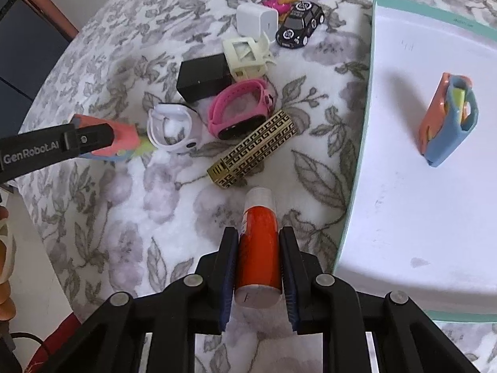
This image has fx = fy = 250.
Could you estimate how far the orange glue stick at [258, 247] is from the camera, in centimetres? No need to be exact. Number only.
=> 10
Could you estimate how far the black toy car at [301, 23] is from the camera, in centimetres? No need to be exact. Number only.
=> 22
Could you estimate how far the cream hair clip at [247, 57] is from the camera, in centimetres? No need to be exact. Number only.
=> 22
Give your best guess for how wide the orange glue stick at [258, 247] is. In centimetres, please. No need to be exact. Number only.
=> 2
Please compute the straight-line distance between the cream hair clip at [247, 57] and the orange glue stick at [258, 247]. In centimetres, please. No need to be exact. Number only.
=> 18
